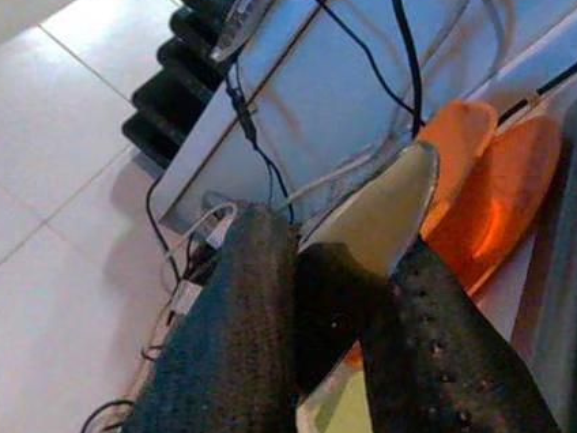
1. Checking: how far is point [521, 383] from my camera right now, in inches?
About 2.6 inches from the camera.
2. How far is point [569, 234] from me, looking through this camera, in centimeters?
Close to 30.2 centimeters.
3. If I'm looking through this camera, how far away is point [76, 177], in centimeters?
87.5 centimeters or so.
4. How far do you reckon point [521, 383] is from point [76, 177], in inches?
About 35.2 inches apart.
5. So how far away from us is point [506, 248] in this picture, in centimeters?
32.2 centimeters or so.
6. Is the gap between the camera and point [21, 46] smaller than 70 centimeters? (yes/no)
no
